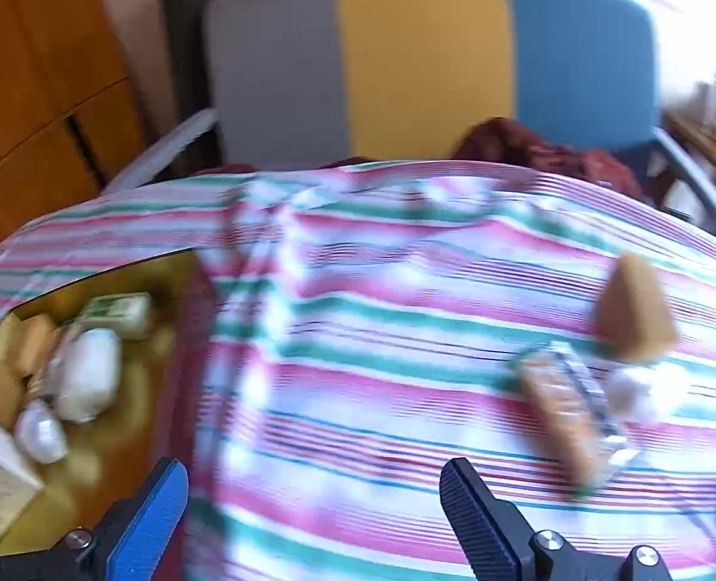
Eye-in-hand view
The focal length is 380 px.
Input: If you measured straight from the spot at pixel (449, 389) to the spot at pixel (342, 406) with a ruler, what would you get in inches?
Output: 2.9 inches
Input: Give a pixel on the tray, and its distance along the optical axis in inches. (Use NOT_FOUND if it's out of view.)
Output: (123, 412), 9.7 inches
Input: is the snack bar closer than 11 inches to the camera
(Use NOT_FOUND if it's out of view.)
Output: yep
